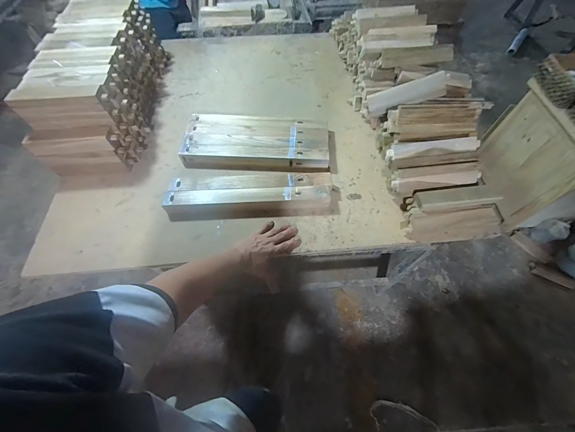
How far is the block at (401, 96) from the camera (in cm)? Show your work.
Endpoints: (366, 109), (447, 81)
Real span ≈ 25.9 cm
Span in the image = √((447 − 366)² + (109 − 81)²) = 86 px
Focal length ≈ 260 px
Depth = focal length × real span ÷ span in the image = 260 × 25.9 ÷ 86 = 78.3 cm
